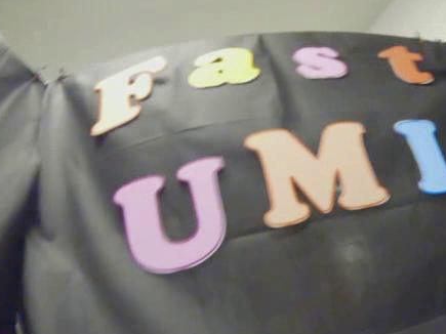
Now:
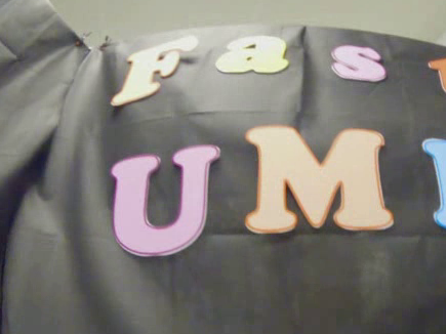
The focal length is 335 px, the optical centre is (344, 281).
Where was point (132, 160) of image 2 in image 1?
[135, 183]
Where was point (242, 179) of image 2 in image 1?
[248, 183]
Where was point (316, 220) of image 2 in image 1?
[325, 207]
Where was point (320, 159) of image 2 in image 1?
[315, 153]
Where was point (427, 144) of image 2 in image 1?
[398, 126]
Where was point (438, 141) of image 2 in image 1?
[407, 122]
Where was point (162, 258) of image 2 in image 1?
[190, 270]
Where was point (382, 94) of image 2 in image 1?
[348, 87]
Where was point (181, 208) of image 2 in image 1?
[199, 219]
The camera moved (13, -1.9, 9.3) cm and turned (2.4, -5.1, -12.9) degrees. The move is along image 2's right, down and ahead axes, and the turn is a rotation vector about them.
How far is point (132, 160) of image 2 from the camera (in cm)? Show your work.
Same point in image 1: (135, 183)
Lens distortion: too large to triangulate
Depth by eye ~ 68.2 cm
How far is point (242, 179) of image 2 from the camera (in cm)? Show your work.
Same point in image 1: (248, 183)
Lens distortion: too large to triangulate
Depth by eye ~ 70.8 cm
